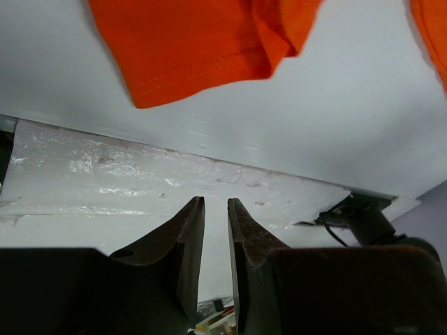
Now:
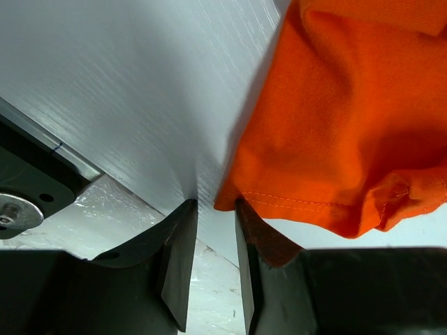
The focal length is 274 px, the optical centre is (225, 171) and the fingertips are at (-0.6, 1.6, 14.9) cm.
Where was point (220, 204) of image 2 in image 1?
[138, 100]
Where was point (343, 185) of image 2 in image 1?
[234, 24]
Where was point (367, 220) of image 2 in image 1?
[271, 49]
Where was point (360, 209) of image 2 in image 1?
[259, 41]
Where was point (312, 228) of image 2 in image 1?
[238, 85]
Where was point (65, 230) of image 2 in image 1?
[36, 186]
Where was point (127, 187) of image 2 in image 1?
[51, 123]
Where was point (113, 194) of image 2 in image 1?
[41, 135]
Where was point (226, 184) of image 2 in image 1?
[126, 78]
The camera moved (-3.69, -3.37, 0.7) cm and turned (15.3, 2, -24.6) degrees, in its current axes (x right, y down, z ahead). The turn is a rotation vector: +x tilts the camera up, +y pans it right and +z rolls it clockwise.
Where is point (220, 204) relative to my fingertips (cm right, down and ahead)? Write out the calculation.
Same point in image 1: (138, 100)
Lens distortion: small
Without the rotation = (138, 100) rotated by (-15.3, -2, 24.6) degrees = (153, 142)
Disparity in x = 153 - 220 = -67 px
Pixels from centre = 153 - 225 = -72 px
Depth = (focal length * move right - pixels from centre * move ahead) / disparity = (274 * (-3.69) - (-72) * 0.7) / (-67) = (-1011.06 - (-50.4)) / (-67) = -960.66 / (-67) = 14.3 cm
Right of the camera = (x - centre x) * depth / focal length = (220 - 225) * 14.3 / 274 = -0.3 cm
Down from the camera = (y - centre y) * depth / focal length = (204 - 171) * 14.3 / 274 = 1.7 cm
Offset = (right, down, depth) - fingertips = (-0.3, 1.7, 14.3) - (-0.6, 1.6, 14.9) = (0.3, 0.1, -0.6) cm
Would the fingertips close on that exact spot? yes
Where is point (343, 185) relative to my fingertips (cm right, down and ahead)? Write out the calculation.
Same point in image 1: (234, 24)
Lens distortion: small
Without the rotation = (234, 24) rotated by (-15.3, -2, 24.6) degrees = (264, 120)
Disparity in x = 264 - 343 = -79 px
Pixels from centre = 264 - 225 = 39 px
Depth = (focal length * move right - pixels from centre * move ahead) / disparity = (274 * (-3.69) - 39 * 0.7) / (-79) = (-1011.06 - 27.3) / (-79) = -1038.36 / (-79) = 13.1 cm
Right of the camera = (x - centre x) * depth / focal length = (343 - 225) * 13.1 / 274 = 5.6 cm
Down from the camera = (y - centre y) * depth / focal length = (185 - 171) * 13.1 / 274 = 0.7 cm
Offset = (right, down, depth) - fingertips = (5.6, 0.7, 13.1) - (-0.6, 1.6, 14.9) = (6.2, -0.9, -1.8) cm
Would the fingertips close on that exact spot? no
